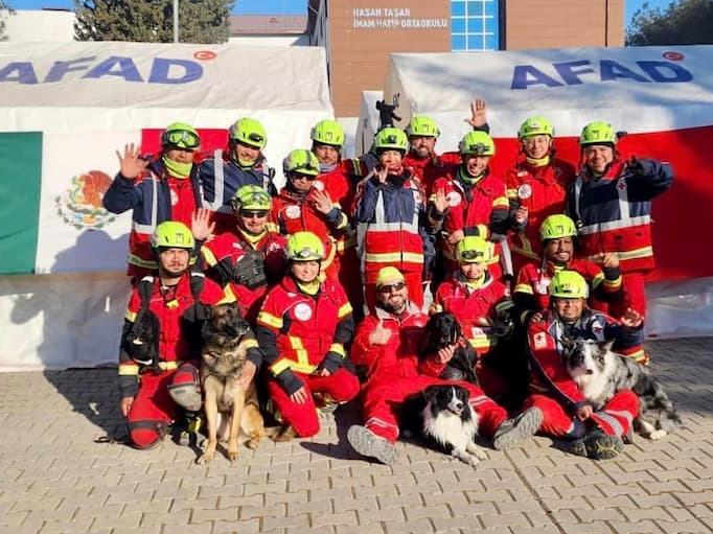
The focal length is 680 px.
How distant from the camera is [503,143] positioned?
724cm

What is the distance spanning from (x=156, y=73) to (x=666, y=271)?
6.05 m

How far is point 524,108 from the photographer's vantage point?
7333 millimetres

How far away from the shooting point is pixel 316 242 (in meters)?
4.89

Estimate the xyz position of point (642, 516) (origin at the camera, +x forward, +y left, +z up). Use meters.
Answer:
(3.54, -1.48, -1.29)

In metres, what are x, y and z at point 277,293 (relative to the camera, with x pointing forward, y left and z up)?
(5.00, 0.58, -0.19)

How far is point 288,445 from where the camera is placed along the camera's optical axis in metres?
4.75

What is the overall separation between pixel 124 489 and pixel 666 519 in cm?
303

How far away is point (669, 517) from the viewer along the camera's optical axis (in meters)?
3.52

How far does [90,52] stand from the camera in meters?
8.48

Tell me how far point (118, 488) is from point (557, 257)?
3.42m

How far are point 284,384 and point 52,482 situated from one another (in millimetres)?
1558

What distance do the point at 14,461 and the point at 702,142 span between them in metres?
6.95

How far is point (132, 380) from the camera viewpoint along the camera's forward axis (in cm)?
486

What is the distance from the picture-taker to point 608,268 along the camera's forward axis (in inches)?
211

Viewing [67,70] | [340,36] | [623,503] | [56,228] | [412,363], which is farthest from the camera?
[340,36]

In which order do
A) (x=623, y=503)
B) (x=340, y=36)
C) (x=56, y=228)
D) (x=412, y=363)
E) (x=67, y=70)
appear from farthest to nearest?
(x=340, y=36)
(x=67, y=70)
(x=56, y=228)
(x=412, y=363)
(x=623, y=503)

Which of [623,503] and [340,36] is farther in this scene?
[340,36]

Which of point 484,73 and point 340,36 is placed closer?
point 484,73

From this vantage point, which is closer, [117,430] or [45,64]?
[117,430]

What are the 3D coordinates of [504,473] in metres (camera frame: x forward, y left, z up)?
(4.13, -0.89, -1.25)

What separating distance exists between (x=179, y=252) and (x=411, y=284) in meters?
1.89

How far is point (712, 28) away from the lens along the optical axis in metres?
31.5
